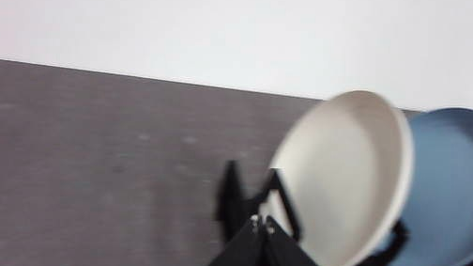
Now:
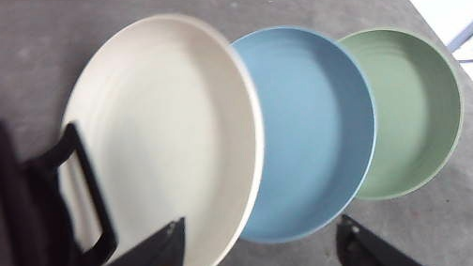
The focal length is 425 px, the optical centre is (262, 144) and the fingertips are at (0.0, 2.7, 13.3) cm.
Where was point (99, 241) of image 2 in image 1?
[294, 234]
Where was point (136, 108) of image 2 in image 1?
[320, 162]
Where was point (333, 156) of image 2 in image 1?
out of view
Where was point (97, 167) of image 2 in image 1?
[292, 195]
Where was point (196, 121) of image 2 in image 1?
[365, 160]
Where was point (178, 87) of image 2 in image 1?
[352, 141]
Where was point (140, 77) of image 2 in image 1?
[324, 140]
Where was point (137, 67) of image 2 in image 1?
[323, 134]
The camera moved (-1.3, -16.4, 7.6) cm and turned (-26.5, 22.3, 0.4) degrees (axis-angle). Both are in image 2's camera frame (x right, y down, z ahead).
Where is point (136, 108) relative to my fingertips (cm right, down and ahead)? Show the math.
In image 1: (320, 162)
Lens distortion: small
Without the rotation = (320, 162) rotated by (26.5, -22.3, -0.4) degrees = (145, -51)
Parallax in y = -51 − 108 = -159 px
Pixels from centre = -51 − 144 = -195 px
Depth = (focal length × move down − pixels from centre × move ahead) ÷ parallax = (425 × (-16.4) − (-195) × 7.6) ÷ (-159) = (-6970 − (-1482)) ÷ (-159) = -5488 ÷ (-159) = 34.5 cm
Right of the camera = (x − centre x) × depth ÷ focal length = (136 − 262) × 34.5 ÷ 425 = -10.2 cm
Down from the camera = (y − centre y) × depth ÷ focal length = (108 − 144) × 34.5 ÷ 425 = -2.9 cm
Offset = (right, down, depth) − fingertips = (-10.2, -2.9, 34.5) − (0.0, 2.7, 13.3) = (-10.2, -5.6, 21.2) cm
Between the fingers? no
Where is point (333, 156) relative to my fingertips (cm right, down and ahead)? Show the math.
In image 1: out of view, so can't triangulate
Depth ≈ 37.4 cm
Right of the camera = (x − centre x) × depth ÷ focal length = (333 − 262) × 37.4 ÷ 425 = 6.2 cm
Down from the camera = (y − centre y) × depth ÷ focal length = (156 − 144) × 37.4 ÷ 425 = 1.1 cm
Offset = (right, down, depth) − fingertips = (6.2, 1.1, 37.4) − (0.0, 2.7, 13.3) = (6.2, -1.6, 24.1) cm
Between the fingers? no
